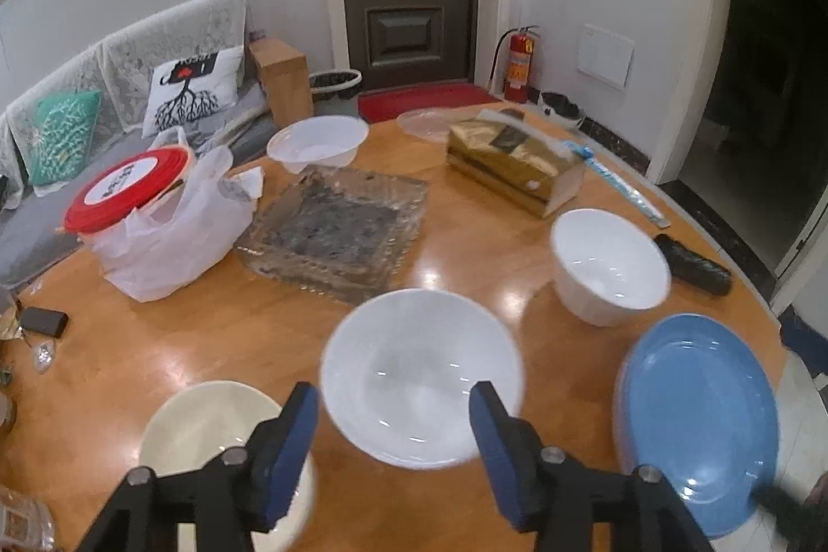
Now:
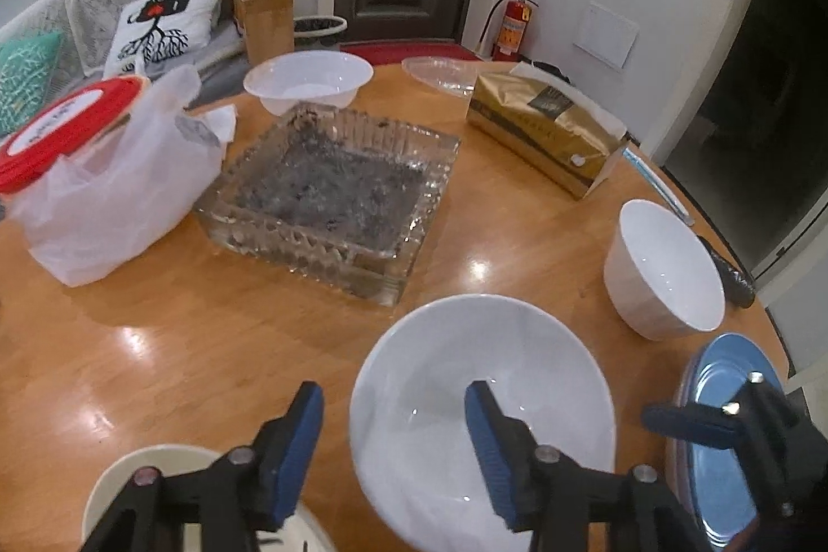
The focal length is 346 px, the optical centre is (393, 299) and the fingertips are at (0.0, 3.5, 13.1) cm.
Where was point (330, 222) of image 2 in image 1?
[332, 254]
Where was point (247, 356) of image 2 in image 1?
[270, 347]
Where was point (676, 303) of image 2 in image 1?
[623, 292]
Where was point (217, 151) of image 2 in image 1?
[249, 205]
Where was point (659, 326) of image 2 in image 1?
[594, 311]
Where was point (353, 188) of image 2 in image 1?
[350, 227]
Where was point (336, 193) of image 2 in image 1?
[337, 232]
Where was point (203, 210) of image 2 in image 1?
[241, 248]
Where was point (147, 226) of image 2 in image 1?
[200, 259]
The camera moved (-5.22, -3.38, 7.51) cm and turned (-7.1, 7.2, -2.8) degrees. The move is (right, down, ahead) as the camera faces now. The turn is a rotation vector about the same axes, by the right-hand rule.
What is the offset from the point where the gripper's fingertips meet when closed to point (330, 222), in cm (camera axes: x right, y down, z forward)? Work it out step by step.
Match in image 1: (332, 254)
Lens distortion: small
Corrected for the turn = (332, 254) rotated by (7.1, -7.2, 2.8) degrees = (287, 203)
Shift in x = 287 - 330 = -43 px
Pixels from centre = 287 - 393 = -106 px
Depth = (focal length * move right - pixels from centre * move ahead) / shift = (346 * (-5.22) - (-106) * 7.51) / (-43) = (-1806.12 - (-796.06)) / (-43) = -1010.06 / (-43) = 23.5 cm
Right of the camera: about -4.5 cm
Down from the camera: about -5.4 cm
Offset = (right, down, depth) - fingertips = (-4.5, -5.4, 23.5) - (0.0, 3.5, 13.1) = (-4.5, -8.9, 10.4) cm
Between the fingers? no
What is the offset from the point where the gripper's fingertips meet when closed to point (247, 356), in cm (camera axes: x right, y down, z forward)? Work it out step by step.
Match in image 1: (270, 347)
Lens distortion: small
Corrected for the turn = (270, 347) rotated by (7.1, -7.2, 2.8) degrees = (218, 298)
Shift in y = 298 - 356 = -58 px
Pixels from centre = 298 - 299 = -1 px
Depth = (focal length * move down - pixels from centre * move ahead) / shift = (346 * (-3.38) - (-1) * 7.51) / (-58) = (-1169.48 - (-7.51)) / (-58) = -1161.97 / (-58) = 20.0 cm
Right of the camera: about -9.1 cm
Down from the camera: about 3.5 cm
Offset = (right, down, depth) - fingertips = (-9.1, 3.5, 20.0) - (0.0, 3.5, 13.1) = (-9.1, 0.0, 6.9) cm
Between the fingers? no
